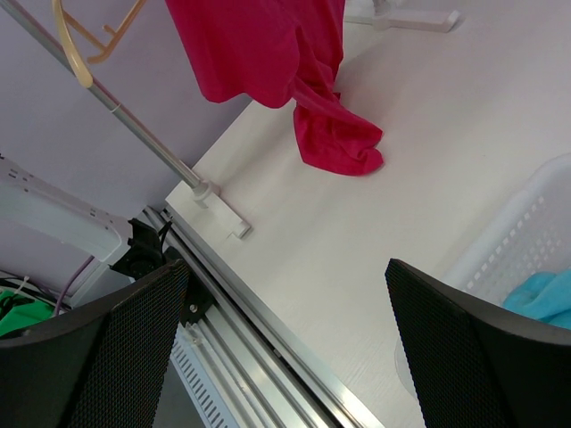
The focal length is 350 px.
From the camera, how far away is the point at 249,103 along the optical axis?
934mm

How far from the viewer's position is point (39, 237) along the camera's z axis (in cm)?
75.5

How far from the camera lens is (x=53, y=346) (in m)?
0.065

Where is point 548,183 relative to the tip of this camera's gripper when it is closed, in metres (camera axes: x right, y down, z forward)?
(0.236, -0.051, 0.163)

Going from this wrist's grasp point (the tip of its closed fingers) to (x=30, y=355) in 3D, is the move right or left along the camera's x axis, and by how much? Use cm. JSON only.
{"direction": "left", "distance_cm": 4.3}

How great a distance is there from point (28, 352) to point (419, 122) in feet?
1.932

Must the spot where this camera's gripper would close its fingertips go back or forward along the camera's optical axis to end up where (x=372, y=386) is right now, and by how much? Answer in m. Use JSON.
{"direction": "forward", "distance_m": 0.243}

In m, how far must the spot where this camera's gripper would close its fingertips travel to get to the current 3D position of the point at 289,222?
0.444

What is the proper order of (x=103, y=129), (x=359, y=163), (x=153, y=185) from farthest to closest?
(x=153, y=185) → (x=103, y=129) → (x=359, y=163)

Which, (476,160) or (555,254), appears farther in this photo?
(476,160)

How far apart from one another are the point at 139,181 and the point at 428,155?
2.157 ft

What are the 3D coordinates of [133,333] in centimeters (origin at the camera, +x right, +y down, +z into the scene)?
(-4.4, 3.2, 9.7)

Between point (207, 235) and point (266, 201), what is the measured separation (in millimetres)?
142

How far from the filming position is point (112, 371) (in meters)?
0.086

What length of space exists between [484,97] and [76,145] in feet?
2.540

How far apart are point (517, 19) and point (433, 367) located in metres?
0.681

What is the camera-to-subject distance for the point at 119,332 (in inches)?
3.50

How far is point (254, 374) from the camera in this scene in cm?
47.4

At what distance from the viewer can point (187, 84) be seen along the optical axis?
817 millimetres

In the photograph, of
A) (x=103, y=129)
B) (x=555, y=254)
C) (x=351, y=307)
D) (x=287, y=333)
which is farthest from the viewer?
(x=103, y=129)

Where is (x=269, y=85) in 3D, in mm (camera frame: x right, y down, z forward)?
(-23, -159, 417)

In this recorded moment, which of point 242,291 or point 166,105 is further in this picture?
point 166,105

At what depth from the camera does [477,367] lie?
7.7 cm

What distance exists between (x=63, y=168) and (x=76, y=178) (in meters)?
0.034

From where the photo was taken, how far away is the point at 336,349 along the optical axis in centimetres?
43.6

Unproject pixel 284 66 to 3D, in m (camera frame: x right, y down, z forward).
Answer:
(-0.006, -0.179, 0.411)
